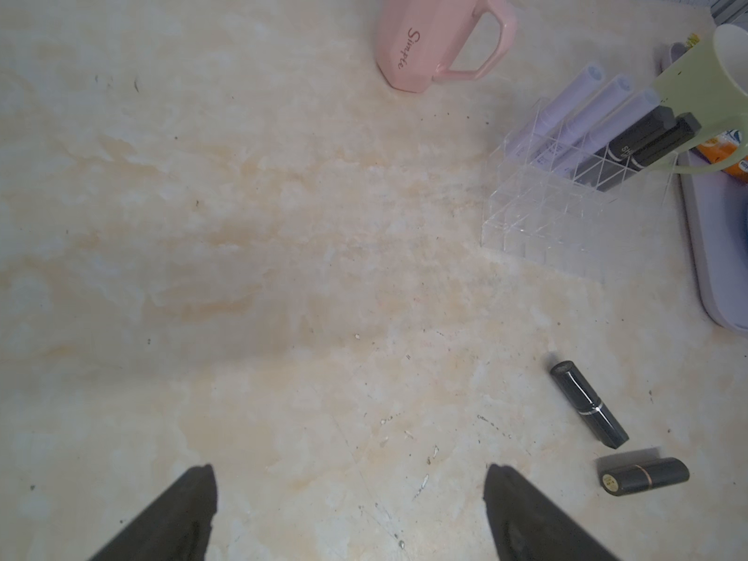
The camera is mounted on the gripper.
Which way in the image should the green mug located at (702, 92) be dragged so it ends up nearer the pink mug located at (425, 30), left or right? Left.
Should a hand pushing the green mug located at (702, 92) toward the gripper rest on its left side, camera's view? No.
